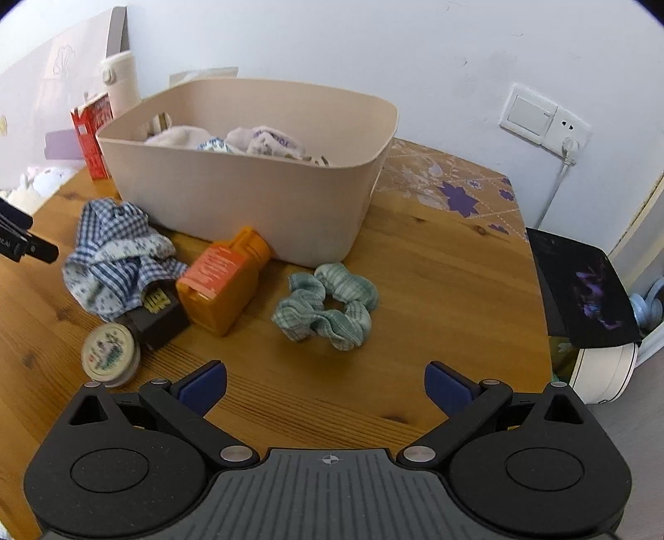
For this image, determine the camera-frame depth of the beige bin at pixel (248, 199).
Approximately 8.7 in.

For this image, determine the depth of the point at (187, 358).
Approximately 8.9 in.

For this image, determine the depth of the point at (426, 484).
Approximately 1.9 in.

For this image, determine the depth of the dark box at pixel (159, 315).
Approximately 8.3 in.

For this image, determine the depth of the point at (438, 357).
Approximately 9.5 in.

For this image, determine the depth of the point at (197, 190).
Approximately 9.0 in.

